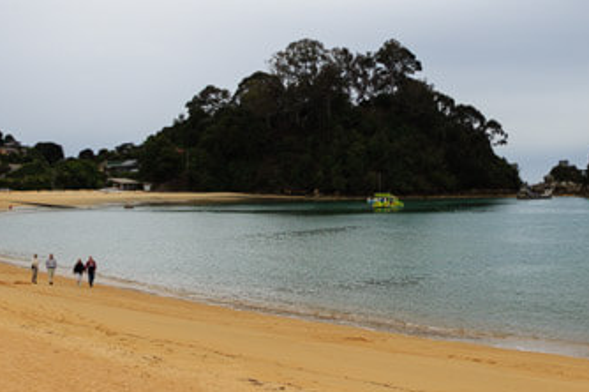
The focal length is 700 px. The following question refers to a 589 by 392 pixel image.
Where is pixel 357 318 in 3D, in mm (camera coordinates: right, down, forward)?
(2197, 4136, 23683)

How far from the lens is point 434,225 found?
2858 inches

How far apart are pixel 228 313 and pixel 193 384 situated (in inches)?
485

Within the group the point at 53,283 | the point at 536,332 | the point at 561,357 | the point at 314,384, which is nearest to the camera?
the point at 314,384

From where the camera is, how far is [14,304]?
2154 centimetres

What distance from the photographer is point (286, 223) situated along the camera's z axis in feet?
253

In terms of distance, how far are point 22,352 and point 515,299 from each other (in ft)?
61.9

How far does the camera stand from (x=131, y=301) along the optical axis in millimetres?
25901

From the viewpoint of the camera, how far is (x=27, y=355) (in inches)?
503

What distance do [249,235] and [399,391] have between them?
158 feet

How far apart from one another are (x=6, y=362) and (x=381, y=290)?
19.8m

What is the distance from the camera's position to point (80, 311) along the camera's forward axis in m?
21.8

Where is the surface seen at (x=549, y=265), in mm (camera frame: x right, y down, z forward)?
(13943, 3884, 36699)

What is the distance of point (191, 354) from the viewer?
15.3 meters

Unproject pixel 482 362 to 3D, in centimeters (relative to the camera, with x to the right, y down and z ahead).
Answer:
(430, 383, 1559)

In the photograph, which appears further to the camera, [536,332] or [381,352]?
[536,332]

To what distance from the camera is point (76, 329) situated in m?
17.7

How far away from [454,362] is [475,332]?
221 inches

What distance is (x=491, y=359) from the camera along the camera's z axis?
52.9 ft

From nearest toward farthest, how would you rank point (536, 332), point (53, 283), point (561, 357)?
point (561, 357) < point (536, 332) < point (53, 283)

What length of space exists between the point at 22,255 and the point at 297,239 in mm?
20246
